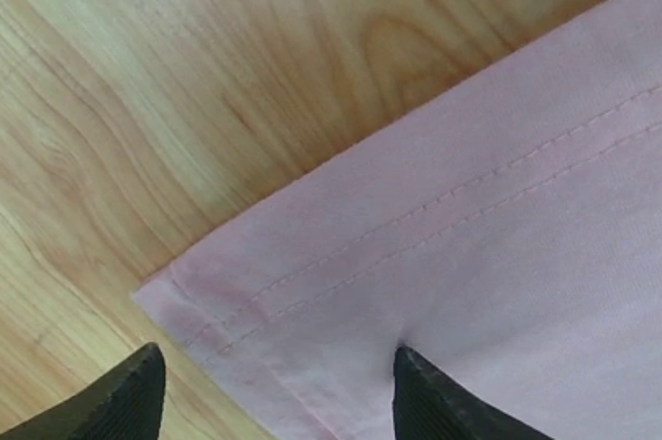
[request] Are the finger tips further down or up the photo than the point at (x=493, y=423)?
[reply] Up.
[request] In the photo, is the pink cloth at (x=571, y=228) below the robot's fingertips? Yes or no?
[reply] No.
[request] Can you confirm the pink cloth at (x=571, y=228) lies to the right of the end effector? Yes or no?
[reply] Yes.
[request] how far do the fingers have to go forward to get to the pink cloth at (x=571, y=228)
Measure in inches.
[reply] 0.3
